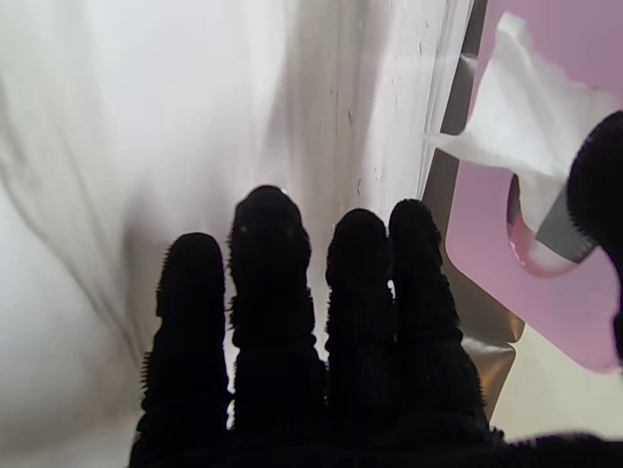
Checking: how far is pixel 136,121 from pixel 188,26?
a: 1.9 cm
b: 3.7 cm
b
What's the distance from my viewpoint to pixel 339,99?
a: 46.3 cm
b: 21.8 cm
c: 209.2 cm
d: 98.5 cm
b
Depth of pixel 405,155 from the viewer?
a: 20.7 cm
b: 38.9 cm
b
Where along the depth axis is pixel 577,398, counting from the camera?
a: 22.7 cm
b: 12.0 cm
c: 6.3 cm
d: 43.2 cm
d
